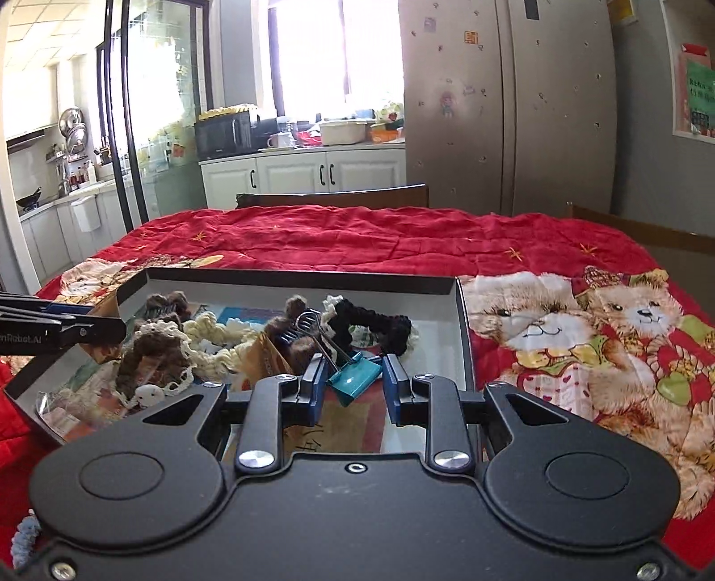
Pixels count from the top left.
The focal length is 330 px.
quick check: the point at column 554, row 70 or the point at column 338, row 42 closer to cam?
The point at column 554, row 70.
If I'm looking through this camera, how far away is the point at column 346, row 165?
Approximately 1.71 m.
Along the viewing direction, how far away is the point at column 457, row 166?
Approximately 1.23 m.
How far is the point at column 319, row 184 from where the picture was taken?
Approximately 1.79 m.
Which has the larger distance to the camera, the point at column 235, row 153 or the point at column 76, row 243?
The point at column 76, row 243.
